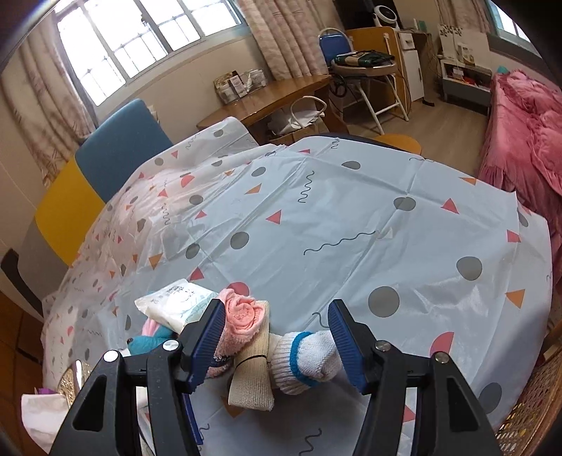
### Which of the point at 412,258 and the point at 197,72 is at the front, depth-wise?
The point at 412,258.

### Looking at this photo, what's the depth of the point at 415,129?
Roughly 1120 mm.

### How far does the camera sit from the point at 340,127?
Roughly 916 mm.

### Report the depth value at the point at 108,307.
Roughly 364 mm.

### Less than 600 mm from the camera: is that where the point at 407,131 is?
No.

### Estimate the camera's range to the point at 437,349.
Roughly 137 mm.

